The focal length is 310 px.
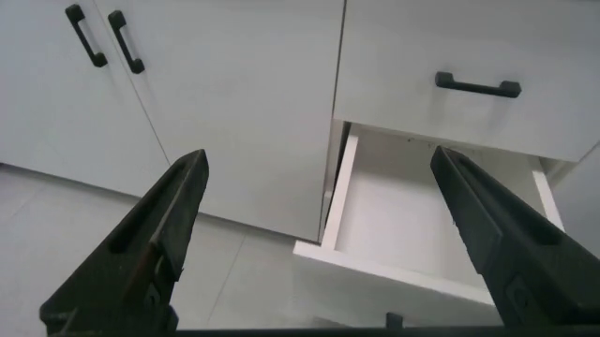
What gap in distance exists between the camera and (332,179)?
0.639 metres

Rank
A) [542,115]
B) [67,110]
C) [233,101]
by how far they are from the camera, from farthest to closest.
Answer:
[67,110]
[233,101]
[542,115]

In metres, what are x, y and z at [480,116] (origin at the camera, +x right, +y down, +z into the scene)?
(0.272, -0.082, 0.449)

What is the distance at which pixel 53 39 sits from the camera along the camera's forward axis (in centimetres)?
54.4

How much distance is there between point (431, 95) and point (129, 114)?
1.927ft

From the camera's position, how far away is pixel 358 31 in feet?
1.323

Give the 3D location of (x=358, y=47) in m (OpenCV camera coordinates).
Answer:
(0.084, -0.172, 0.420)

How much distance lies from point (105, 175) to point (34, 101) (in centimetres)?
25.6

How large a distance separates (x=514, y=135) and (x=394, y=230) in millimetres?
257

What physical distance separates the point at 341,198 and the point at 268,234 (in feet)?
1.808

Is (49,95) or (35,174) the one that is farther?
(35,174)

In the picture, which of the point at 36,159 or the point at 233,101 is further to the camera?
the point at 36,159

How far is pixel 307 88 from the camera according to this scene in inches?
19.29

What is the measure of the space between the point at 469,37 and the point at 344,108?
0.195 metres

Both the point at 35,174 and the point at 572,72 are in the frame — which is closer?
the point at 572,72

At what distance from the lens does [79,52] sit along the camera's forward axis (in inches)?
21.79

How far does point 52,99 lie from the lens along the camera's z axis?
67.8 centimetres

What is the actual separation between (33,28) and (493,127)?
2.587 feet

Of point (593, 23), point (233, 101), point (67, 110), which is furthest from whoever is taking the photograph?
point (67, 110)

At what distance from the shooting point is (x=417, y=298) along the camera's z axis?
0.378 metres

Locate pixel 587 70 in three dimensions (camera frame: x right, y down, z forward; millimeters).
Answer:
(354, -123, 367)

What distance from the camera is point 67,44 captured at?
54.6 centimetres

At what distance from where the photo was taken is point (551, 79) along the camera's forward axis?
384mm
